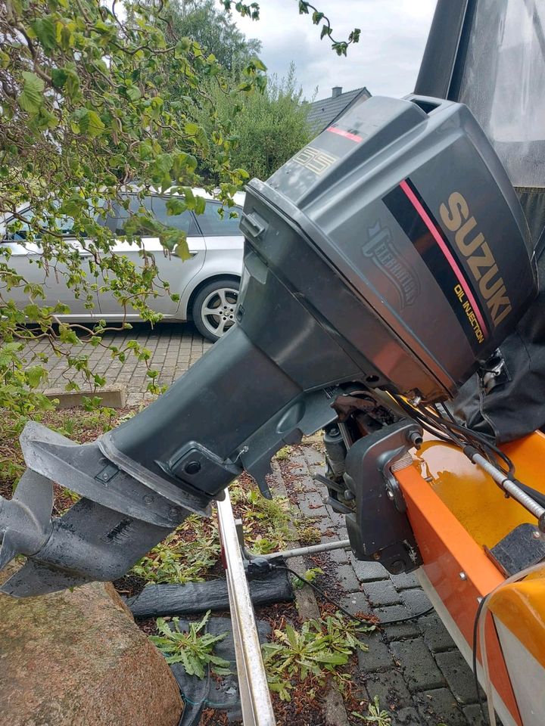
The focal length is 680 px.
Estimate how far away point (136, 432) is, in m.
1.488
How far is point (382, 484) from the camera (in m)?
1.515
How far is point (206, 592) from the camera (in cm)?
206.5
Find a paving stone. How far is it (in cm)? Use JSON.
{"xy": [417, 664], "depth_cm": 190.0}
